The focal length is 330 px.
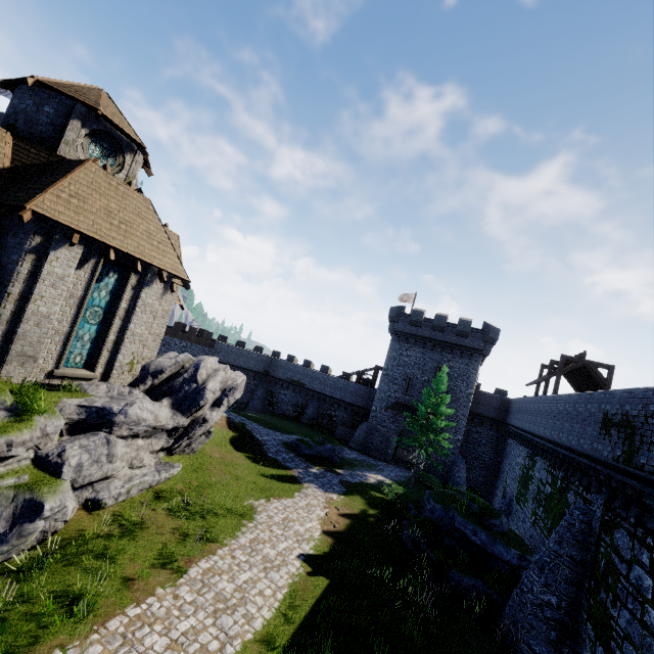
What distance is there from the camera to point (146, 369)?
16.4 m

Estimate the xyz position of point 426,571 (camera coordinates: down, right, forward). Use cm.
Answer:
(1156, 471, 1545)

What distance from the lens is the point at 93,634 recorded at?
8.00 m

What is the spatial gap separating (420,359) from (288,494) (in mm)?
22547

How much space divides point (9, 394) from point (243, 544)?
9.84 metres

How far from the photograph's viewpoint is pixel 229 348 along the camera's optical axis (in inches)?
1783

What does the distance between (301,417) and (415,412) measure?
603 inches

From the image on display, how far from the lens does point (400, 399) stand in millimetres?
36844

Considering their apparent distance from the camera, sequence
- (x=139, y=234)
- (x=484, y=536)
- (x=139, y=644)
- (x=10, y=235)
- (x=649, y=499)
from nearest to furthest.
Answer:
(x=139, y=644) < (x=649, y=499) < (x=10, y=235) < (x=139, y=234) < (x=484, y=536)

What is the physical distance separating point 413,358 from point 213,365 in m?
24.9

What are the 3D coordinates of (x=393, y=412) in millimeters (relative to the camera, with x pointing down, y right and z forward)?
(9589, 7522, 36750)

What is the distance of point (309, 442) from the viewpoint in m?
28.2

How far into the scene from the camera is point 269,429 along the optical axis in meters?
32.2

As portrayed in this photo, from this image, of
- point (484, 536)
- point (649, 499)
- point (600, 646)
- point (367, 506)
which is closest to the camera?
point (649, 499)

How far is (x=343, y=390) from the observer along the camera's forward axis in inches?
1676

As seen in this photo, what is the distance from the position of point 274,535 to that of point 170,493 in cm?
501

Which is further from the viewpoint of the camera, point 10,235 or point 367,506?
point 367,506

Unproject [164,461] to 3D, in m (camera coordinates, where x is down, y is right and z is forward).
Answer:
(6.56, -7.96, 15.97)

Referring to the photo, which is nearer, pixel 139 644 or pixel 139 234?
pixel 139 644

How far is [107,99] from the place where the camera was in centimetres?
1683

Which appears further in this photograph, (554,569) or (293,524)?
(293,524)

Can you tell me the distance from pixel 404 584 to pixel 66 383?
16.3 m

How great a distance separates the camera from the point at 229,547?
12.8 metres
